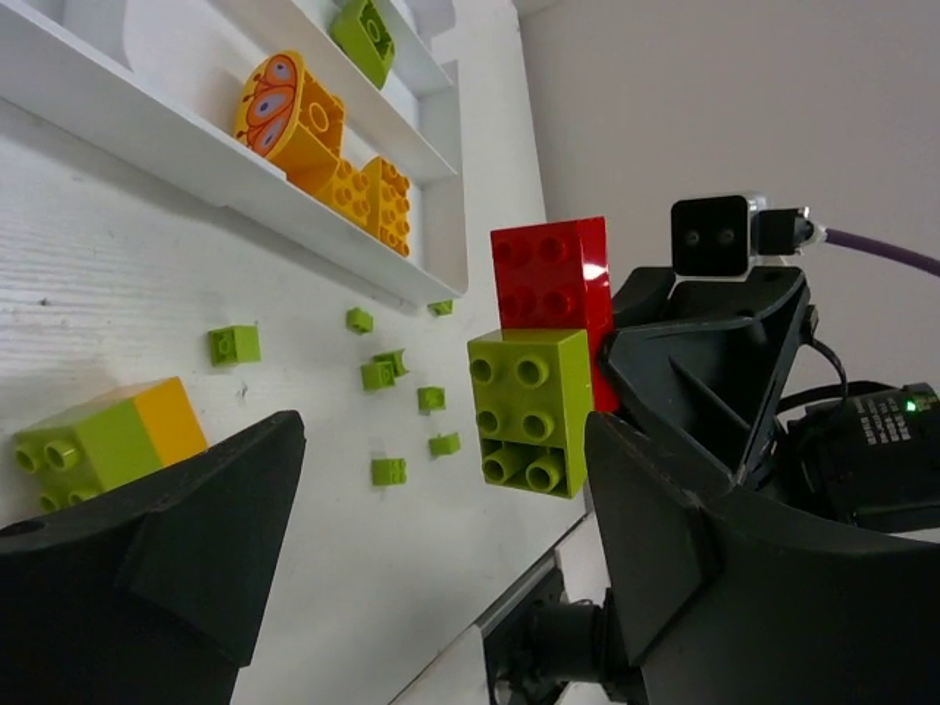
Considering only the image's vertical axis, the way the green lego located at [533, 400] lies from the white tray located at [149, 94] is down.
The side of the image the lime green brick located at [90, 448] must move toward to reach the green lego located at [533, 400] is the right.
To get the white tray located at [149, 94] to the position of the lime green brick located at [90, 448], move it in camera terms 0.3 in left, 4.4 in down and 0.7 in back.
